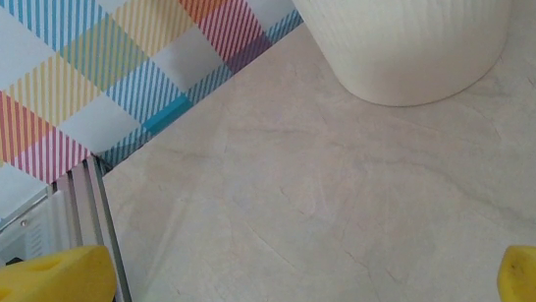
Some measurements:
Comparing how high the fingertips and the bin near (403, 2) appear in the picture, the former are lower.
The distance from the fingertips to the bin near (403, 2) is 275 millimeters.
